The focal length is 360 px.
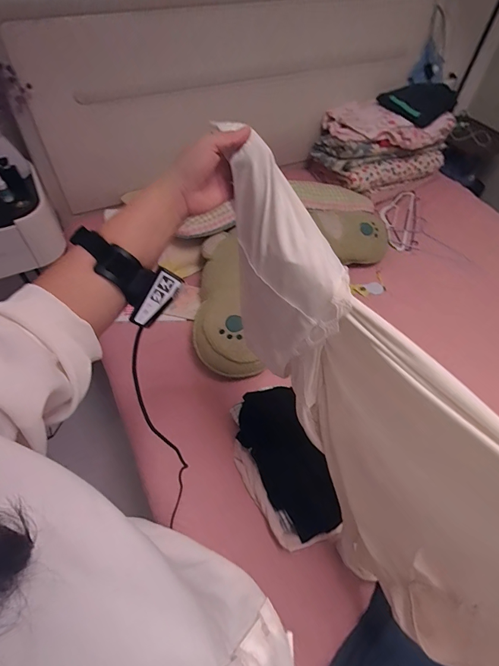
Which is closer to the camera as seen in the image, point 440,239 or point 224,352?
point 224,352

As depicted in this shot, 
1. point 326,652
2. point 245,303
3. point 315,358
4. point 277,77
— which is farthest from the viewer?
point 277,77

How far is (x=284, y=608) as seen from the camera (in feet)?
2.418

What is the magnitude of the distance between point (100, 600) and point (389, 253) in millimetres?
1495

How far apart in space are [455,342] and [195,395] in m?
1.157

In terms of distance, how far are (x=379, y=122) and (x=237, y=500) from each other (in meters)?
1.430

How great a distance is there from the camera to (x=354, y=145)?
56.68 inches

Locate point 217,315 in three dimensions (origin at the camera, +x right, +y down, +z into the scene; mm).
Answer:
(-94, -52, 1065)

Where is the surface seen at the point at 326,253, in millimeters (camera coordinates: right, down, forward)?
(95, -98, 442)

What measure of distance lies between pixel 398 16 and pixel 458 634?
6.529 feet

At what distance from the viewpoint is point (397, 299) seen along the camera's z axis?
4.932 feet

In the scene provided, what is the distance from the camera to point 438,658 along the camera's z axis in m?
0.511

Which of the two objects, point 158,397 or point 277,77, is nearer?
point 158,397

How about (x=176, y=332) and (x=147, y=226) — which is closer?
(x=147, y=226)

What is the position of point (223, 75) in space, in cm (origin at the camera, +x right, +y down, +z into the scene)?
(-9.7, -94.9, 132.5)

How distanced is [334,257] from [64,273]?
1.009ft

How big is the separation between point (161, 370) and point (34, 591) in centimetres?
87.6

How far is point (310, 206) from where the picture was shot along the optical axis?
134.7 centimetres

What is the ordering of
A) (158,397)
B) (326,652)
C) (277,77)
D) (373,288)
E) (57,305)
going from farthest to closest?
1. (277,77)
2. (373,288)
3. (158,397)
4. (326,652)
5. (57,305)

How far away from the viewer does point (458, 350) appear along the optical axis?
4.995ft

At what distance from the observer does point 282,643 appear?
1.149 feet

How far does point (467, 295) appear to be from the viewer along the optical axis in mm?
1460

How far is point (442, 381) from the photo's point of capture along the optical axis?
382mm
